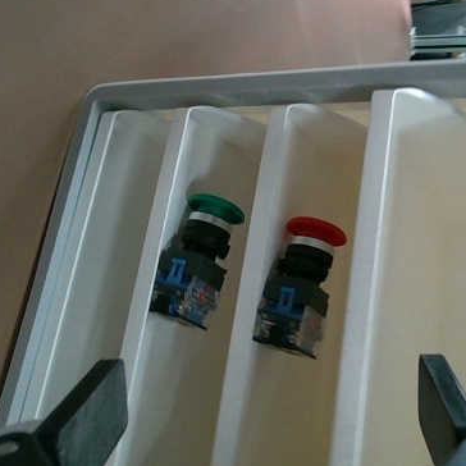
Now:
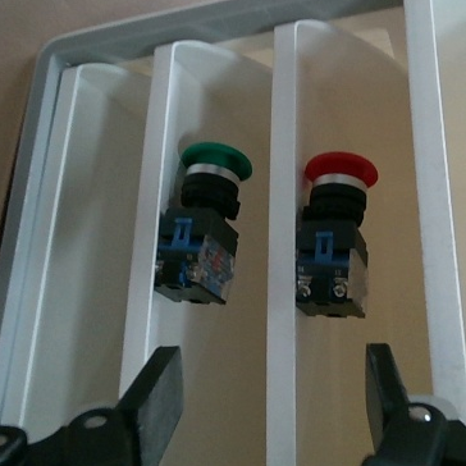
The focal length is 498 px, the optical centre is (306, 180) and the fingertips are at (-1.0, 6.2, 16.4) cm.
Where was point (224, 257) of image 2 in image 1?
[209, 293]
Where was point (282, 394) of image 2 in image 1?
[231, 415]
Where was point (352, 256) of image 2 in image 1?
[307, 311]
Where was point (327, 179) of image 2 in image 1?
[300, 240]
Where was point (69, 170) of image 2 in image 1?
[100, 197]
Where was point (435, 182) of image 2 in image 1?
[365, 275]
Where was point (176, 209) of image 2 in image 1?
[174, 249]
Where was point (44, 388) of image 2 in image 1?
[62, 370]
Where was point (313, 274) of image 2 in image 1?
[272, 321]
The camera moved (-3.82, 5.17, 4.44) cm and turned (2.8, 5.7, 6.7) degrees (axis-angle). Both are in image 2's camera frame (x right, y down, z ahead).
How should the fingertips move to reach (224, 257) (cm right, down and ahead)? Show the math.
In image 1: (209, 293)
Lens distortion: small
Corrected for the turn = (209, 293) rotated by (-2.8, -5.7, -6.7) degrees = (171, 336)
Disparity in y = 336 − 257 = 79 px
Pixels from centre = 336 − 180 = 156 px
Depth = (focal length × move down − pixels from centre × move ahead) / disparity = (498 × 5.17 − 156 × 4.44) / 79 = (2574.66 − 692.64) / 79 = 1882.02 / 79 = 23.8 cm
Right of the camera = (x − centre x) × depth / focal length = (224 − 306) × 23.8 / 498 = -3.9 cm
Down from the camera = (y − centre y) × depth / focal length = (257 − 180) × 23.8 / 498 = 3.7 cm
Offset = (right, down, depth) − fingertips = (-3.9, 3.7, 23.8) − (-1.0, 6.2, 16.4) = (-2.9, -2.5, 7.4) cm
Between the fingers? no
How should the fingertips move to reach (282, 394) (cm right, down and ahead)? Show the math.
In image 1: (231, 415)
Lens distortion: small
Corrected for the turn = (231, 415) rotated by (-2.8, -5.7, -6.7) degrees = (208, 460)
Disparity in x = 208 − 282 = -74 px
Pixels from centre = 208 − 306 = -98 px
Depth = (focal length × move right − pixels from centre × move ahead) / disparity = (498 × (-3.82) − (-98) × 4.44) / (-74) = (-1902.36 − (-435.12)) / (-74) = -1467.24 / (-74) = 19.8 cm
Right of the camera = (x − centre x) × depth / focal length = (282 − 306) × 19.8 / 498 = -1.0 cm
Down from the camera = (y − centre y) × depth / focal length = (394 − 180) × 19.8 / 498 = 8.5 cm
Offset = (right, down, depth) − fingertips = (-1.0, 8.5, 19.8) − (-1.0, 6.2, 16.4) = (0.0, 2.3, 3.4) cm
Between the fingers? no
